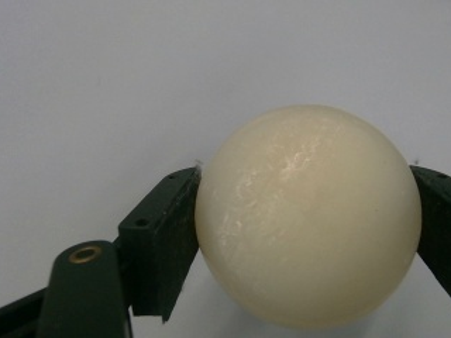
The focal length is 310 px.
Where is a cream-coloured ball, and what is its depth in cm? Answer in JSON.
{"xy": [307, 210], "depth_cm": 7.5}
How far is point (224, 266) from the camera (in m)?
0.076
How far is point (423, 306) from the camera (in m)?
0.136
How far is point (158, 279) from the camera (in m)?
0.068
